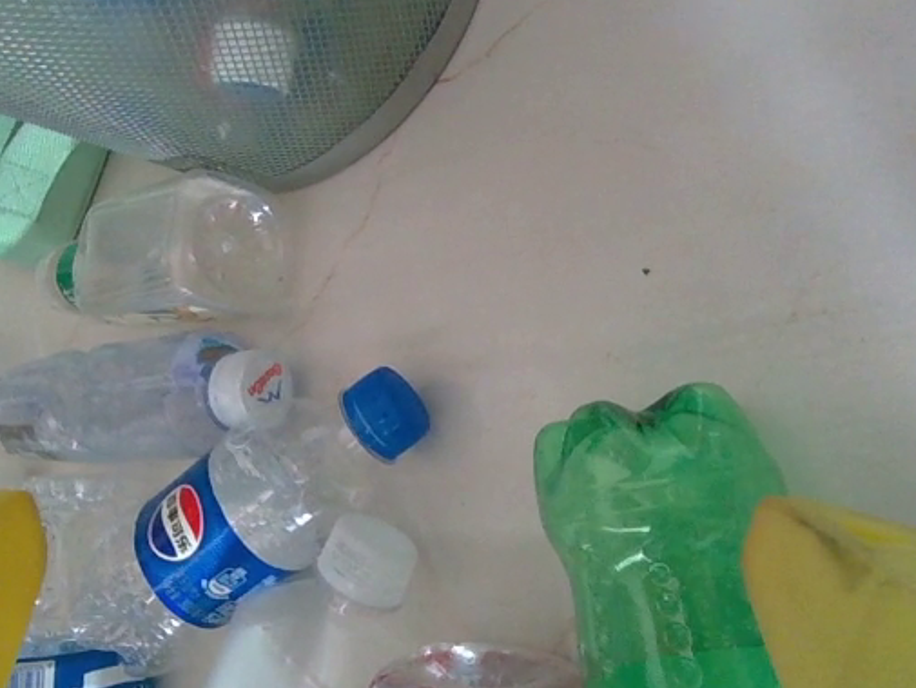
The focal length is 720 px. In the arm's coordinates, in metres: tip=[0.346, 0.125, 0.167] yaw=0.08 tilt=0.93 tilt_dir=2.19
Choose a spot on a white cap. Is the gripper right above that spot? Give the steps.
White cap: pixel (365, 563)
Spot straight below the gripper: (624, 509)
Offset right in the image ≈ -0.090 m
Offset up in the image ≈ -0.019 m
Image right, in the arm's axes = (cos(yaw), sin(yaw)) = (cos(0.08), sin(0.08)) = (0.997, 0.080)
Image up, in the arm's axes = (-sin(yaw), cos(yaw)) = (-0.080, 0.997)
Move = offset right × image right + offset up × image up = -0.090 × (0.997, 0.080) + (-0.019) × (-0.080, 0.997) = (-0.088, -0.026) m
Goal = tip + move = (0.346, 0.125) + (-0.088, -0.026) = (0.258, 0.099) m
Distance to move = √((-0.088)² + (-0.026)²) = 0.092 m
Lined up (within 0.02 m)? 0.092 ≥ 0.02, so no
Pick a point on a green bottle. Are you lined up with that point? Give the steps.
Green bottle: pixel (648, 496)
Spot straight below the gripper: (624, 509)
Offset right in the image ≈ 0.005 m
Offset up in the image ≈ 0.003 m
Image right, in the arm's axes = (cos(yaw), sin(yaw)) = (cos(0.08), sin(0.08)) = (0.997, 0.080)
Image up, in the arm's axes = (-sin(yaw), cos(yaw)) = (-0.080, 0.997)
Move = offset right × image right + offset up × image up = 0.005 × (0.997, 0.080) + 0.003 × (-0.080, 0.997) = (0.005, 0.003) m
Goal = tip + move = (0.346, 0.125) + (0.005, 0.003) = (0.351, 0.128) m
Distance to move = √(0.005² + 0.003²) = 0.006 m
Lined up (within 0.02 m)? 0.006 < 0.02, so yes
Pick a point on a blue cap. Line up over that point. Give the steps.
Blue cap: pixel (385, 414)
Spot straight below the gripper: (624, 509)
Offset right in the image ≈ -0.088 m
Offset up in the image ≈ 0.029 m
Image right, in the arm's axes = (cos(yaw), sin(yaw)) = (cos(0.08), sin(0.08)) = (0.997, 0.080)
Image up, in the arm's axes = (-sin(yaw), cos(yaw)) = (-0.080, 0.997)
Move = offset right × image right + offset up × image up = -0.088 × (0.997, 0.080) + 0.029 × (-0.080, 0.997) = (-0.090, 0.022) m
Goal = tip + move = (0.346, 0.125) + (-0.090, 0.022) = (0.256, 0.147) m
Distance to move = √((-0.090)² + 0.022²) = 0.093 m
Lined up before moving (within 0.02 m)? 0.093 ≥ 0.02, so no
